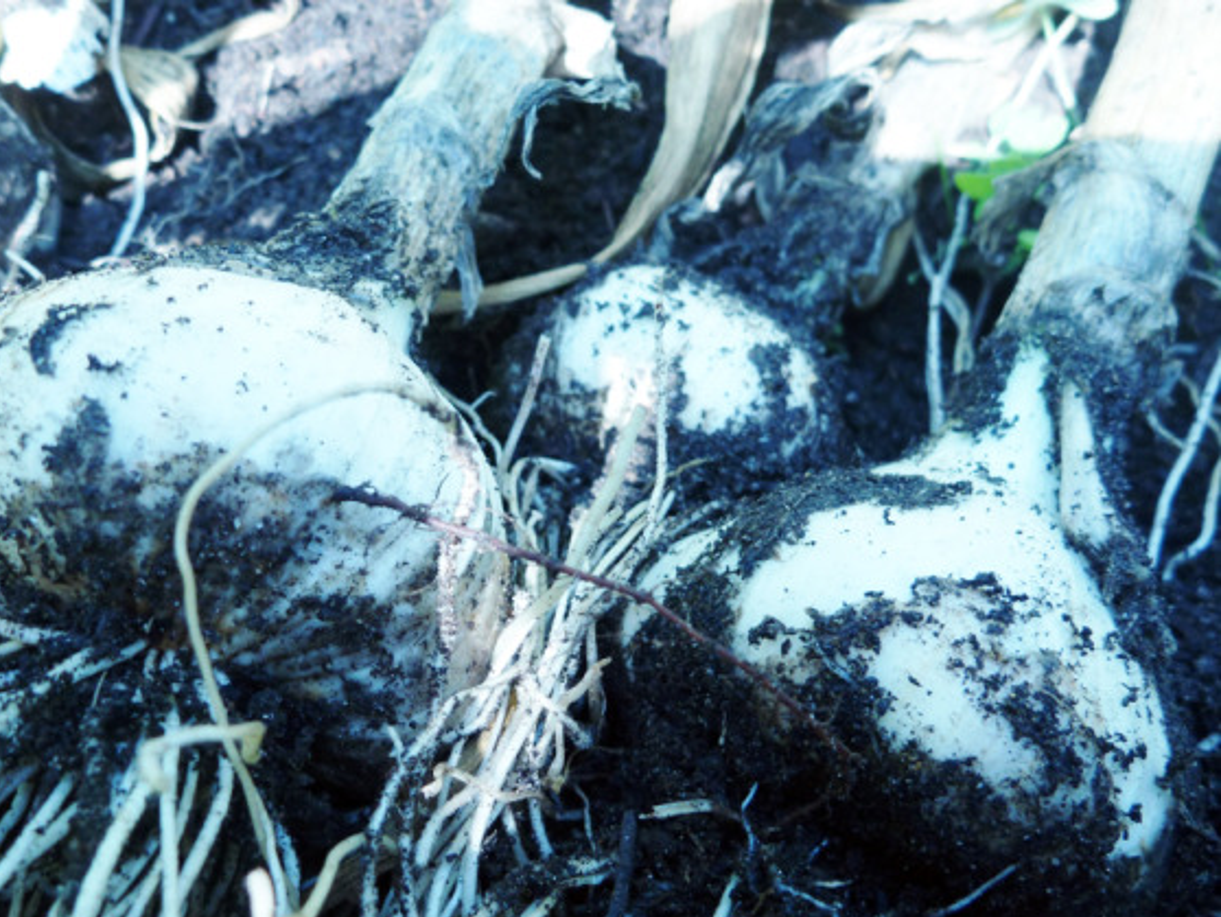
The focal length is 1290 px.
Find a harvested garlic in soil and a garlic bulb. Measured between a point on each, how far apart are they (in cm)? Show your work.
Harvested garlic in soil: pixel (937, 646), depth ≈ 11.8 cm
Garlic bulb: pixel (156, 421), depth ≈ 11.3 cm
Gap across the image ≈ 7.3 cm
Depth gap = 11.8 − 11.3 = 0.5 cm
Straight-line distance = √(gap across the image² + depth gap²) = √(7.3² + 0.5²) = 7.3 cm
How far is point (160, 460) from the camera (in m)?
0.113
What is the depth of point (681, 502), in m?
0.151
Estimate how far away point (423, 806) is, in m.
0.124
